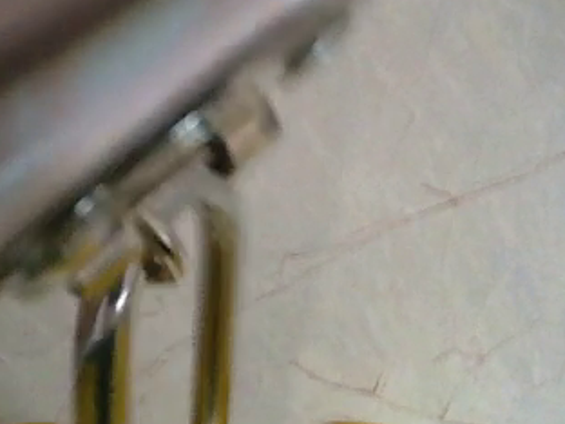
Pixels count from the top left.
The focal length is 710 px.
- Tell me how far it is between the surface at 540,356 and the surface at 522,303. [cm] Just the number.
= 1.0
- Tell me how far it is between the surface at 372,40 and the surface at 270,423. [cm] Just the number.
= 7.1
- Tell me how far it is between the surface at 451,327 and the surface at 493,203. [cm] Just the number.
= 2.6
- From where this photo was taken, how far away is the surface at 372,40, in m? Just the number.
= 0.136
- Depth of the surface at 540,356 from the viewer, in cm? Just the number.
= 14.2
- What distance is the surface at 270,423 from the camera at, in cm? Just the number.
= 11.3
